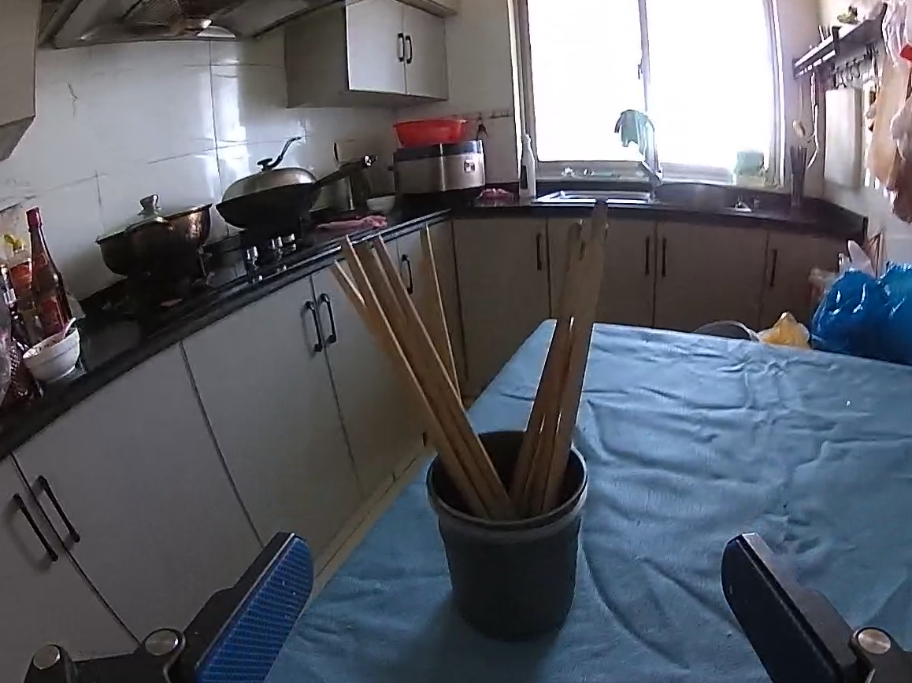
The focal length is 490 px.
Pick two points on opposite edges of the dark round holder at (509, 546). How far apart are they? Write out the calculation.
True size ~ 6.8 cm
Edge pixels: (445, 551), (578, 542)
Size in pixels = sqrt((578 - 445)**2 + (551 - 542)**2) = 133 px
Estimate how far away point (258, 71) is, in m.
1.207
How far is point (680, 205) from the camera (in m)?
1.429
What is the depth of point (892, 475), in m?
0.352
